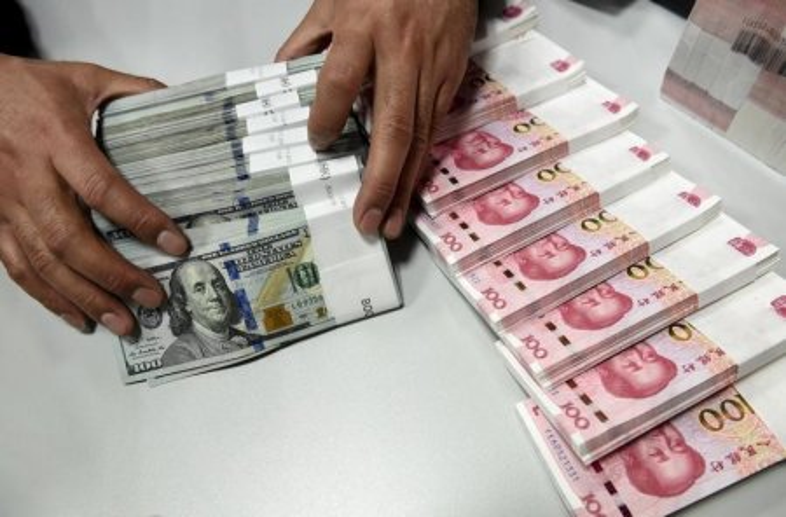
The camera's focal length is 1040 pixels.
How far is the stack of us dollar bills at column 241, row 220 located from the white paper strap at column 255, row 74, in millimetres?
92
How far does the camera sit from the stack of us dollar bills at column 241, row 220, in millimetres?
600
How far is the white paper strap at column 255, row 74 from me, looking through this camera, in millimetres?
625
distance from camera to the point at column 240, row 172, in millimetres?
597
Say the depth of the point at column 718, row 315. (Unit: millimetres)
578
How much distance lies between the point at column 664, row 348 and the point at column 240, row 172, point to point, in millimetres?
257
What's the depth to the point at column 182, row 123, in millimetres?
611
